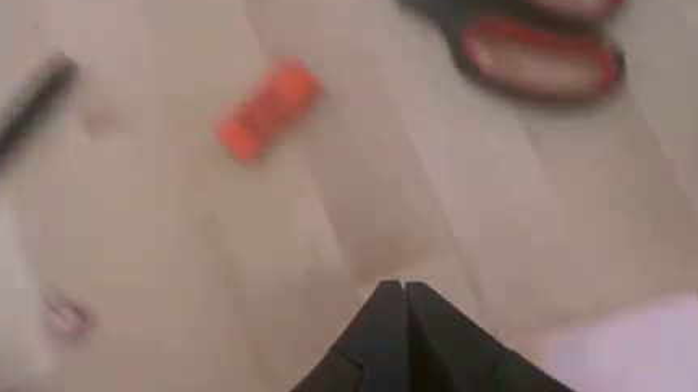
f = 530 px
(1) Suppose the scissors at <532, 49> and the orange eraser at <276, 104> swapped positions. From the camera's view, which side of the orange eraser at <276, 104> would the scissors at <532, 49> sit on, right or left?
Solution: Left.
(2) Leave the rightmost of the two items and take the other. Which one gets taken, the scissors at <532, 49> or the orange eraser at <276, 104>?
Solution: The orange eraser.
